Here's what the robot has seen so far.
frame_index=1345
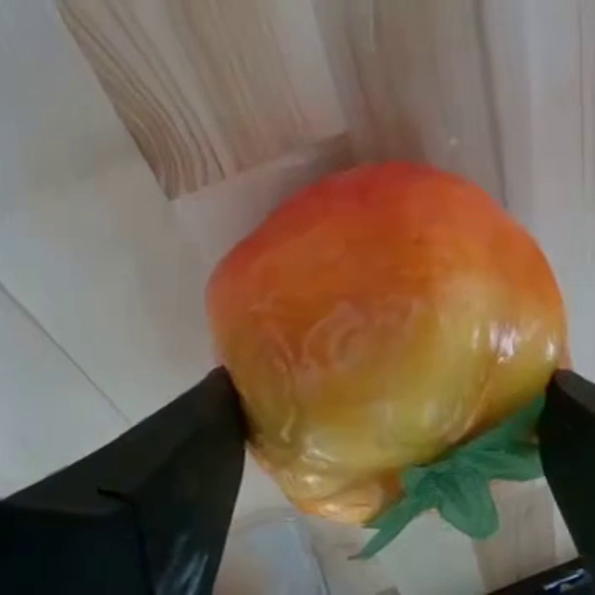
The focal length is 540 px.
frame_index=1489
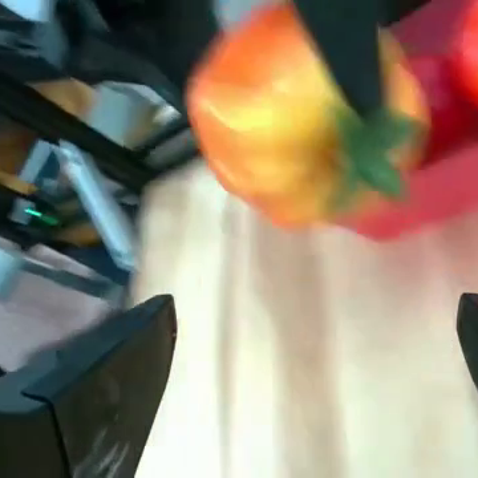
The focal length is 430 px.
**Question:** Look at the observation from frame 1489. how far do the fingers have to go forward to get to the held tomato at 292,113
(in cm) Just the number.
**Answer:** 3.4

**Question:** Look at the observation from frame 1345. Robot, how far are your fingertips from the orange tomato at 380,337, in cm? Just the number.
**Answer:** 2.6

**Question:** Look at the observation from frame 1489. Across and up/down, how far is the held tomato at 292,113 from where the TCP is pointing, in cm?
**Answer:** left 0.6 / up 4.7

